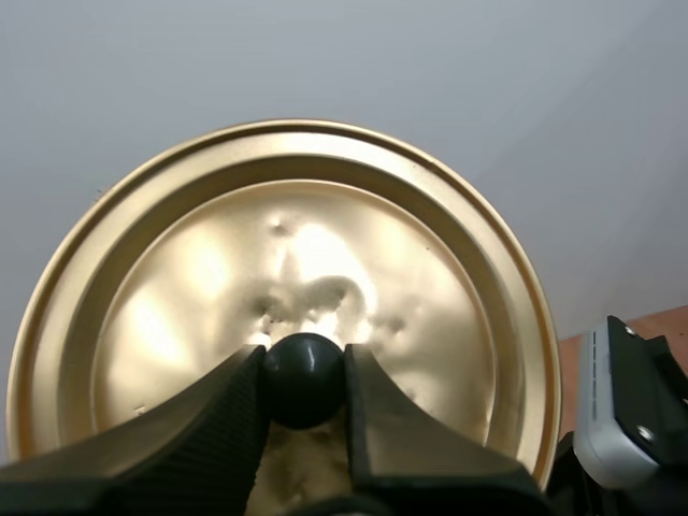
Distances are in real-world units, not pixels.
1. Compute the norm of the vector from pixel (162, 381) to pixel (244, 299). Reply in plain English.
The distance of pixel (162, 381) from pixel (244, 299) is about 3.7 cm.
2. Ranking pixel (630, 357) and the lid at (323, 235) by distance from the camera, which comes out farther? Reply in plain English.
Given pixel (630, 357) and the lid at (323, 235), the farther one from the lens is pixel (630, 357).
